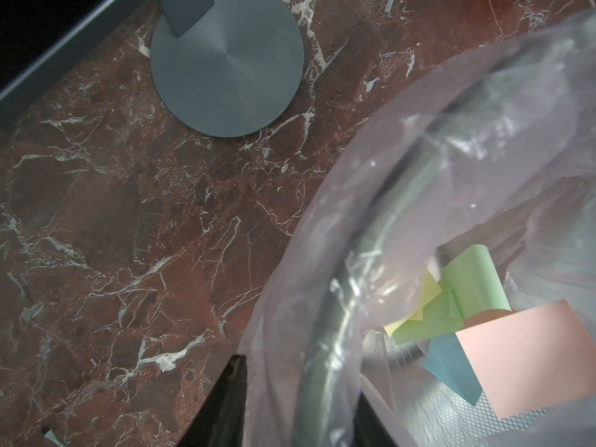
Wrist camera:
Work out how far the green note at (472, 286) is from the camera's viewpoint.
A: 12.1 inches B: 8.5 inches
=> B
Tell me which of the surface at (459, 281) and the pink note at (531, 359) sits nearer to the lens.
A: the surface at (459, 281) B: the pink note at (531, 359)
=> B
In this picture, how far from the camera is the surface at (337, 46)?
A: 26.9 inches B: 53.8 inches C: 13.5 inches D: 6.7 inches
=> C
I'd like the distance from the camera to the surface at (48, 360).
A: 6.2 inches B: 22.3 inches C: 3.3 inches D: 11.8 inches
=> D
